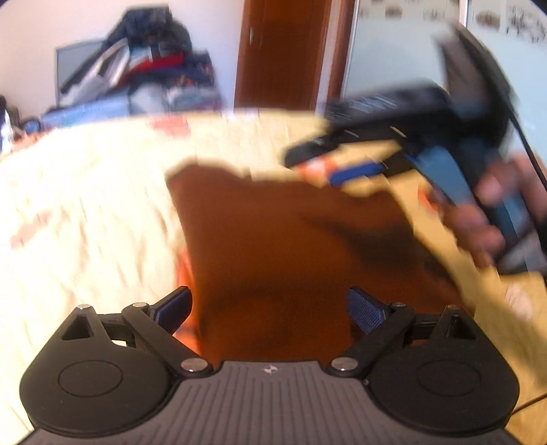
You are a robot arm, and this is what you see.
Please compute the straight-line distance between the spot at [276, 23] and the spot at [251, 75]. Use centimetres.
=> The straight-line distance between the spot at [276, 23] and the spot at [251, 75] is 65.2cm.
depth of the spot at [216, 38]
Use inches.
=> Measured from the camera, the spot at [216, 38] is 74.6in away.
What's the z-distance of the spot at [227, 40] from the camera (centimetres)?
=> The depth of the spot at [227, 40] is 195.3cm.
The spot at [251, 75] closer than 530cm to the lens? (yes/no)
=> Yes.
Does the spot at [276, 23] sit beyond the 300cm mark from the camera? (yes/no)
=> No.
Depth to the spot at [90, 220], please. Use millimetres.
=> The camera sees the spot at [90, 220] at a depth of 249mm.
